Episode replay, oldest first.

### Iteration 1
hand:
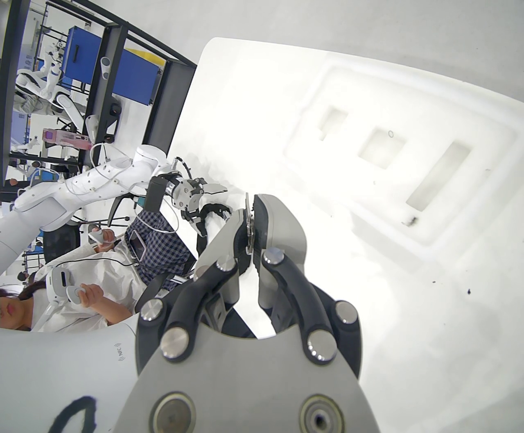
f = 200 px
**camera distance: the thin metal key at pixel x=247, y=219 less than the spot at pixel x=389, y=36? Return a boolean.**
true

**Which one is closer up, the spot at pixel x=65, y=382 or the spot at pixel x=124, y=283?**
the spot at pixel x=65, y=382


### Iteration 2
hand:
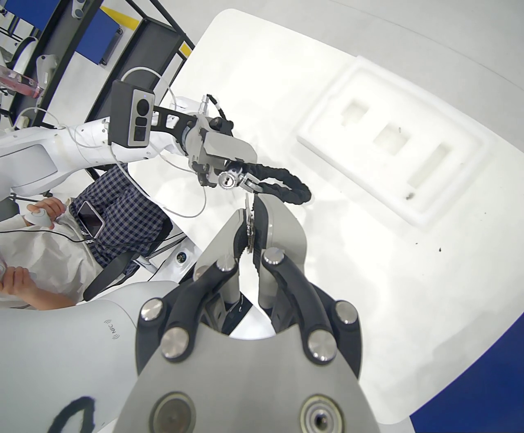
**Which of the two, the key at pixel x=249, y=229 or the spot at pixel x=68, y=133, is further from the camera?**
the spot at pixel x=68, y=133

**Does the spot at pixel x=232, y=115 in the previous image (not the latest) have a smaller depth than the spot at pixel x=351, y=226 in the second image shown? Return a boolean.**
false

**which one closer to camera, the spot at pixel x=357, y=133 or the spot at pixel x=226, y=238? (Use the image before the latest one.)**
the spot at pixel x=226, y=238

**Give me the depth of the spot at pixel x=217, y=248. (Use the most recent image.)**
0.097 metres

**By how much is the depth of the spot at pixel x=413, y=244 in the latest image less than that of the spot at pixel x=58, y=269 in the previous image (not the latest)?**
0.371 metres

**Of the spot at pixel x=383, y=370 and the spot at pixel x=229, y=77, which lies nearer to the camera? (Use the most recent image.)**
the spot at pixel x=383, y=370

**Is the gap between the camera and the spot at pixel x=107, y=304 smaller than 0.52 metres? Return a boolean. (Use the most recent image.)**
true

